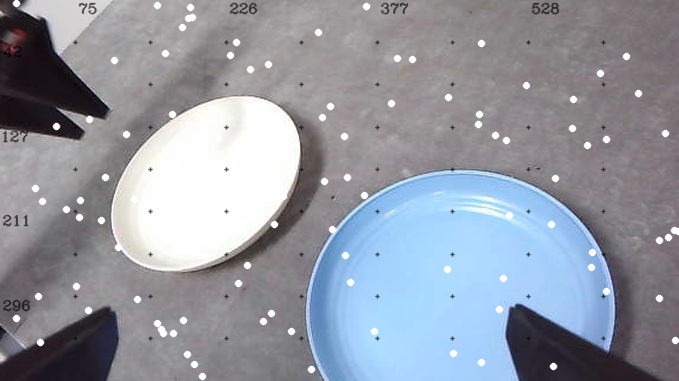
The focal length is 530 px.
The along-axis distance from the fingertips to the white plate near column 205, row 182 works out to 39.2 centimeters.
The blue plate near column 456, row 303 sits 26.9 centimeters from the gripper's fingertips.
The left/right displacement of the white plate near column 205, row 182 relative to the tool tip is 10.6 centimeters left.
